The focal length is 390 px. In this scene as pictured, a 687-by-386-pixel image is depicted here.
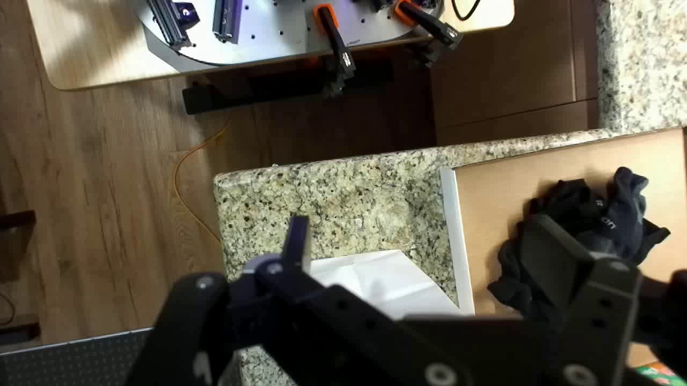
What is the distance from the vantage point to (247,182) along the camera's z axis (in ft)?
1.622

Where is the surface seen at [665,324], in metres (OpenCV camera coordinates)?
(0.091, 0.037, 0.112)

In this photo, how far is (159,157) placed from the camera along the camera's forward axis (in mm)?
1294

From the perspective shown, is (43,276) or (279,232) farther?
(43,276)

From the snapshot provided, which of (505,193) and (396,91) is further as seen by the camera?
(396,91)

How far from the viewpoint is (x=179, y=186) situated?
1.311 metres

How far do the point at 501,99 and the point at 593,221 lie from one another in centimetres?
41.4

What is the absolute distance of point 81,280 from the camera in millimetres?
1289

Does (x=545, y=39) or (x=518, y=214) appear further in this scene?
(x=545, y=39)

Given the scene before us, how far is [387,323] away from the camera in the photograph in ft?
0.283

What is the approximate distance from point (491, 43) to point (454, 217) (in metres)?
0.539

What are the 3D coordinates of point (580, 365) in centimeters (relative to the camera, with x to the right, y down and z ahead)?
(4.3, 3.1, 7.2)

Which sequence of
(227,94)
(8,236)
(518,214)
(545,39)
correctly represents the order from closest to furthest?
(518,214) → (545,39) → (227,94) → (8,236)

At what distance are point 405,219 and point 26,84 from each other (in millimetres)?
1330

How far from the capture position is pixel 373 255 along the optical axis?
510 millimetres

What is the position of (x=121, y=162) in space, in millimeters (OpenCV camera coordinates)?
(-730, -101, 1279)

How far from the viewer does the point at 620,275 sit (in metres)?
0.112

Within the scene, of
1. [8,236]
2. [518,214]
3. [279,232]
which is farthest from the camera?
[8,236]

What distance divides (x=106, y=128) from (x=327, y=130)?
27.98 inches

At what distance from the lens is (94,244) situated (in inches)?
50.70

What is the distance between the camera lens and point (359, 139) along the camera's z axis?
1.388 metres

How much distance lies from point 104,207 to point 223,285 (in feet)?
4.586

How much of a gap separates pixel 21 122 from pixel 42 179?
0.608 feet
